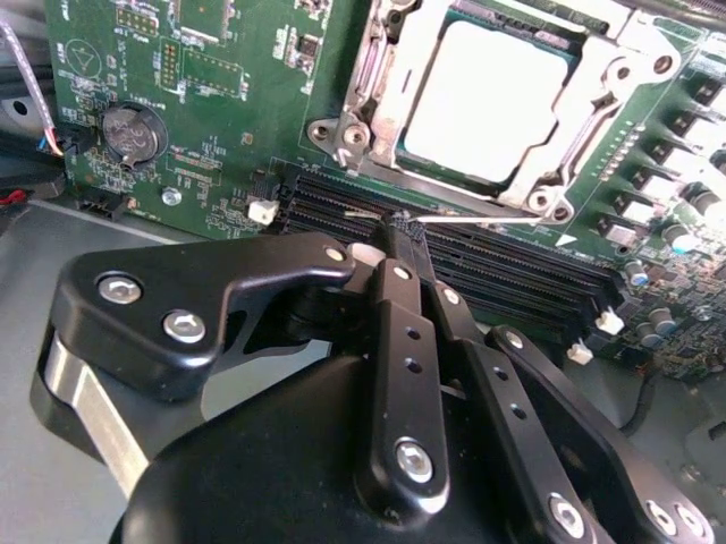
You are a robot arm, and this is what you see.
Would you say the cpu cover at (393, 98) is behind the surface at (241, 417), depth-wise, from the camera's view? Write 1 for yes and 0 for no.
1
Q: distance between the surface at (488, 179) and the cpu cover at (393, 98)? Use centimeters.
I get 4.3 cm.
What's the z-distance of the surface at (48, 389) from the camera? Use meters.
Roughly 0.077 m.
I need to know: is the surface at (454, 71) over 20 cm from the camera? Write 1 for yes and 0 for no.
0
